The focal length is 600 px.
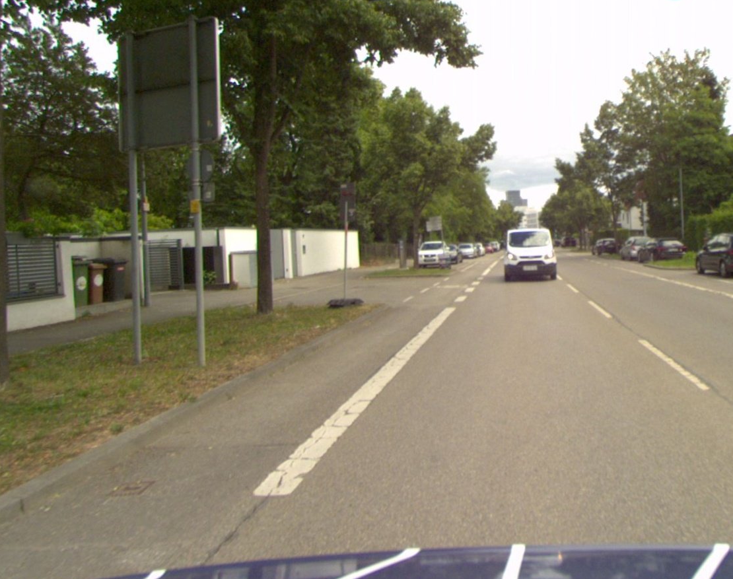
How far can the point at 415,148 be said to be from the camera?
28.7m

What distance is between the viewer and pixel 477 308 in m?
14.5

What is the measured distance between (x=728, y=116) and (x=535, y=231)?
26.8 metres

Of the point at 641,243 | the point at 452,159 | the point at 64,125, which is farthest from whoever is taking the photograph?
the point at 641,243

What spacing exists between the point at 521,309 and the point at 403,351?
5317mm

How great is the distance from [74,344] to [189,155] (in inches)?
188

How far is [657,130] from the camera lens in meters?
39.4

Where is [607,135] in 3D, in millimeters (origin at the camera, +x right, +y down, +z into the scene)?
(18385, -11753, 42306)

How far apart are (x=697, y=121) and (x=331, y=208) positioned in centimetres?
2561

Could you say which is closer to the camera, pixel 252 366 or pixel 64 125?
pixel 252 366

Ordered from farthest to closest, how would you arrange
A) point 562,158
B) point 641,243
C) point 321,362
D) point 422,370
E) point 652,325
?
point 562,158 → point 641,243 → point 652,325 → point 321,362 → point 422,370

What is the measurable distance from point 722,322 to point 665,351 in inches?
118

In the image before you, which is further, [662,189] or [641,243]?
[662,189]

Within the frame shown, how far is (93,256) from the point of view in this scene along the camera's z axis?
16645 mm

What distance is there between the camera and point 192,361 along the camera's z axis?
923 cm

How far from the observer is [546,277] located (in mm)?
23576

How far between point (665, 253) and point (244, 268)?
68.6 feet

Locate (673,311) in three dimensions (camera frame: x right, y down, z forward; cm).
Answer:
(650, 51, 1164)

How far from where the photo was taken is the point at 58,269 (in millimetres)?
14222

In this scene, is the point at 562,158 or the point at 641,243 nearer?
the point at 641,243

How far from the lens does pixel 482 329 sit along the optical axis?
11296 millimetres

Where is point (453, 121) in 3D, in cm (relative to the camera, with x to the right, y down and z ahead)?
(461, -856, 3010)

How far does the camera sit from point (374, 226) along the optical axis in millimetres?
42267
